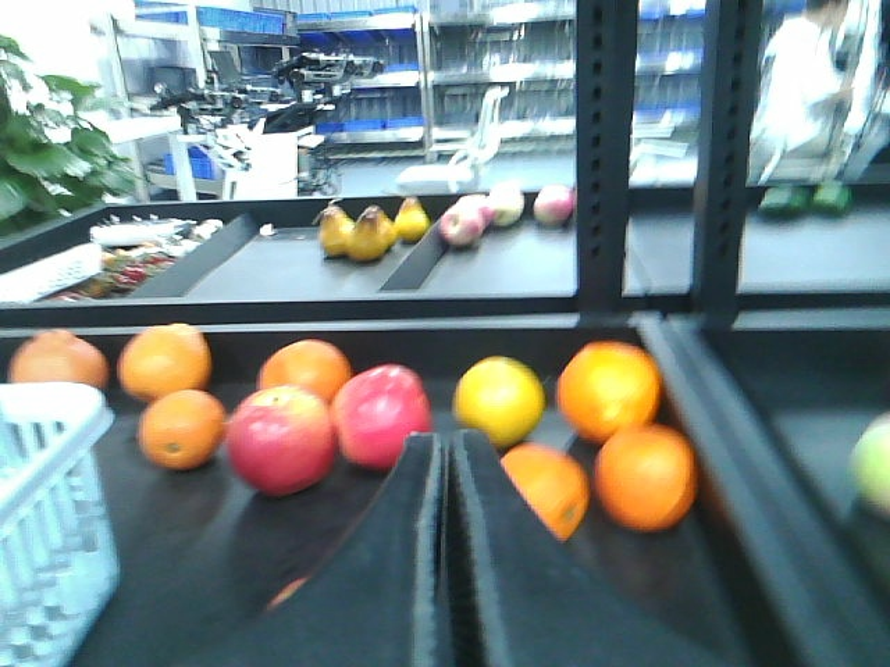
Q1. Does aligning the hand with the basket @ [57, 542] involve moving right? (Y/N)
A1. N

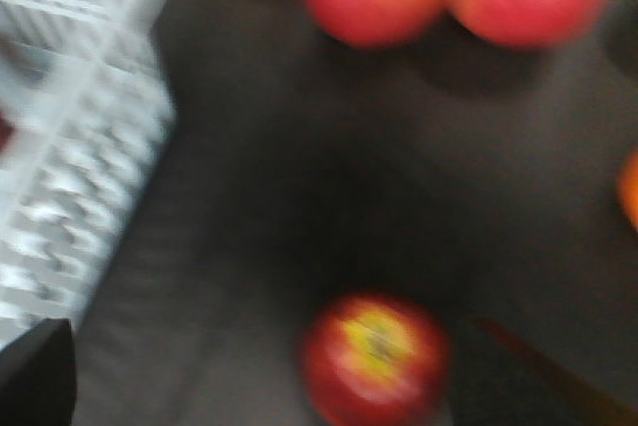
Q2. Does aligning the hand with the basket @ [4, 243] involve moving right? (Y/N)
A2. N

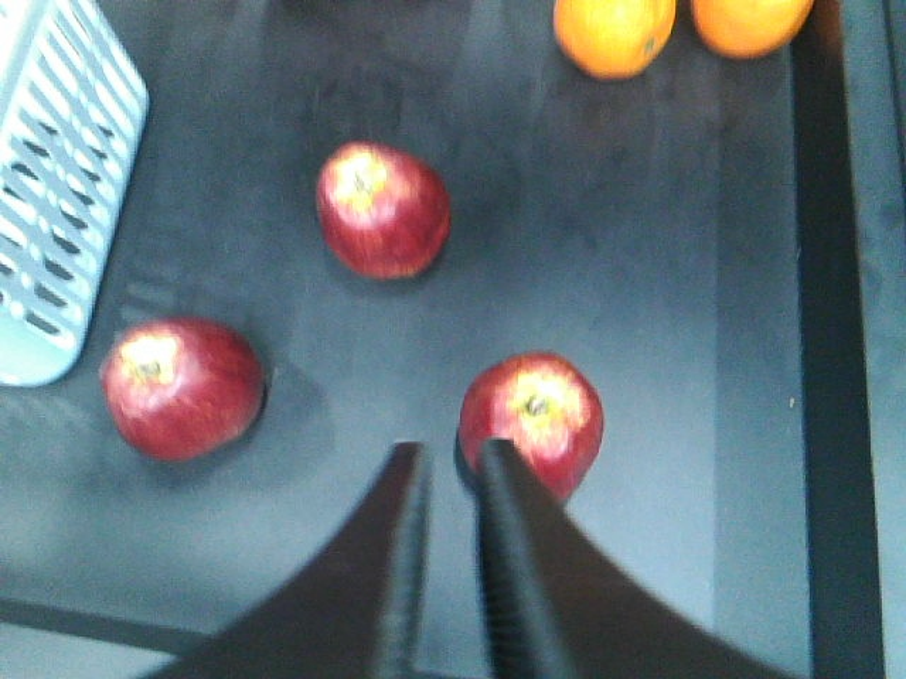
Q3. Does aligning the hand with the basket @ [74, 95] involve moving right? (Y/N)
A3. N

